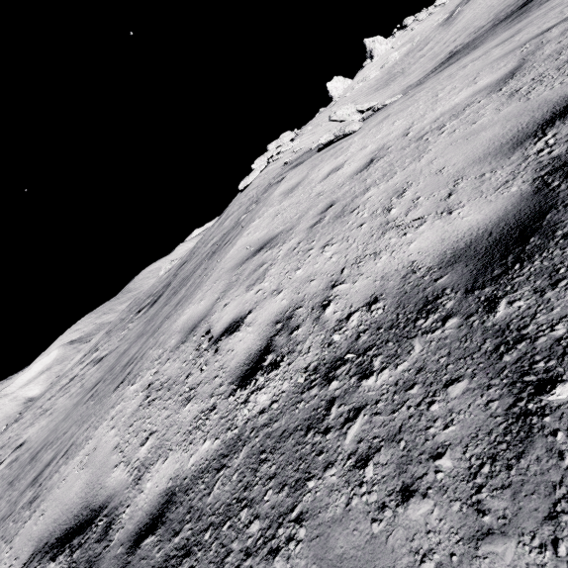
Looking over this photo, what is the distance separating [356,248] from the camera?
3233mm

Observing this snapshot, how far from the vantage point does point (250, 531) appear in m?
1.53

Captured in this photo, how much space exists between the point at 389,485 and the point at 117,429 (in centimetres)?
385

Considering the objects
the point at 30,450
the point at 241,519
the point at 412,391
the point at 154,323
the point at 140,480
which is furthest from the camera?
the point at 30,450

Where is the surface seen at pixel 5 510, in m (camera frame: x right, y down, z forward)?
(-5.47, 4.45, 6.27)

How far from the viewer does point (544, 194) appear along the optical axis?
2039 mm

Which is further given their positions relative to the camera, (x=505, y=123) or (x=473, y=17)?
(x=473, y=17)

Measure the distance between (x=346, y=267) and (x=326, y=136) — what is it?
6.88 metres

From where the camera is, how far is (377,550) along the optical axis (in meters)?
1.05

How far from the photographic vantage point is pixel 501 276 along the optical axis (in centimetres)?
171

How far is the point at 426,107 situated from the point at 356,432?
6239 mm

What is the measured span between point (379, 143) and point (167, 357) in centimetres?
523

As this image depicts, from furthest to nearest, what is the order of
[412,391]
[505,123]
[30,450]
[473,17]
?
[473,17], [30,450], [505,123], [412,391]

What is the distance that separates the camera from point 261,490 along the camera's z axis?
171 centimetres

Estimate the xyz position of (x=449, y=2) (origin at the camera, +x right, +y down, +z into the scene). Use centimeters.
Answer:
(1915, -3244, 3680)

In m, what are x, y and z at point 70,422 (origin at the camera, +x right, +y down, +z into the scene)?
(-5.52, 3.59, 8.28)

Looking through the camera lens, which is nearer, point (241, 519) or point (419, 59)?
point (241, 519)

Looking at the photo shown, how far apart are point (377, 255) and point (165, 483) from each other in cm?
263

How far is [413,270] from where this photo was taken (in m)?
2.41

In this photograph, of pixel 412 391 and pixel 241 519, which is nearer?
pixel 412 391

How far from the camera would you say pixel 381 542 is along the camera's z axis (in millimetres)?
1063

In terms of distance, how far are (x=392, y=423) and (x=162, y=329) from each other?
609cm

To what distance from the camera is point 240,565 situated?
1.41 metres
